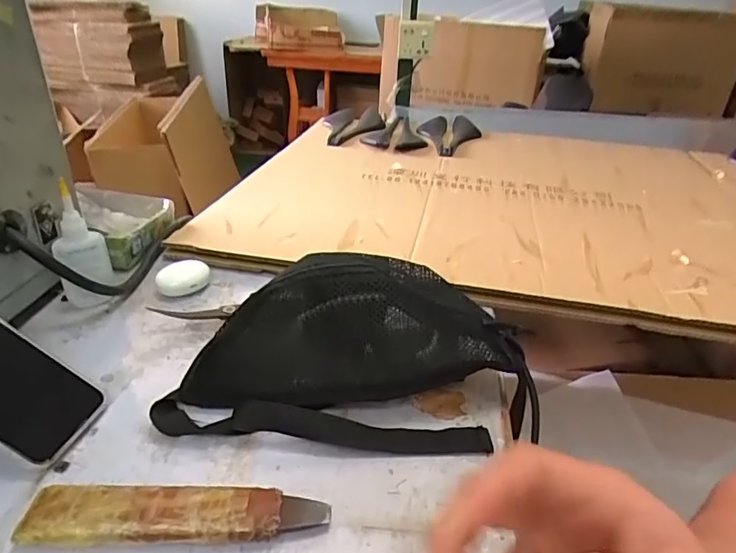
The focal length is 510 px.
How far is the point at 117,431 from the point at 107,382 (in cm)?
6.0

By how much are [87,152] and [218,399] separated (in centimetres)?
175.9

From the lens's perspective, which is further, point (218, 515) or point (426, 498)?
point (426, 498)

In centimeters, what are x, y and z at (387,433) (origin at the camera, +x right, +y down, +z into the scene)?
(1.5, 12.3, 40.1)

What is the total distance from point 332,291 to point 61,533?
23.7 centimetres

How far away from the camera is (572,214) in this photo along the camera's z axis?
0.755 meters

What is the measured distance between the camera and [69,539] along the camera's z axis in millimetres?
311

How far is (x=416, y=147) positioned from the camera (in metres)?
0.979

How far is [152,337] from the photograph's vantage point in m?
0.502

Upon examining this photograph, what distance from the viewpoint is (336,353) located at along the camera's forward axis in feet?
1.377

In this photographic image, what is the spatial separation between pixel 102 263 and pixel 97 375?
0.132 meters

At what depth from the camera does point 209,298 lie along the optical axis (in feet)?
1.843

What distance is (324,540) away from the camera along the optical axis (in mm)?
329

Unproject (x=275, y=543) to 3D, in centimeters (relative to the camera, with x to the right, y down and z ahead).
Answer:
(-5.9, 16.9, 32.4)

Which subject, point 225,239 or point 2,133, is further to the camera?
point 225,239

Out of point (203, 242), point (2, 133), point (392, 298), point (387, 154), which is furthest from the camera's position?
point (387, 154)

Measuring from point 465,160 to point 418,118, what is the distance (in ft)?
1.098

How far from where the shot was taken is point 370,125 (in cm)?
107.2

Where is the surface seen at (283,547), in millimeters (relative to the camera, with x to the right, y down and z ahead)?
(-53, 171, 324)

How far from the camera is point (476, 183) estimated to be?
32.45 inches

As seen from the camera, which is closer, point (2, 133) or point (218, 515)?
point (218, 515)

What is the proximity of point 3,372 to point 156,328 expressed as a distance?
14.2cm

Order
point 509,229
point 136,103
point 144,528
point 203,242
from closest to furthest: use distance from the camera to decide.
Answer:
point 144,528 → point 203,242 → point 509,229 → point 136,103
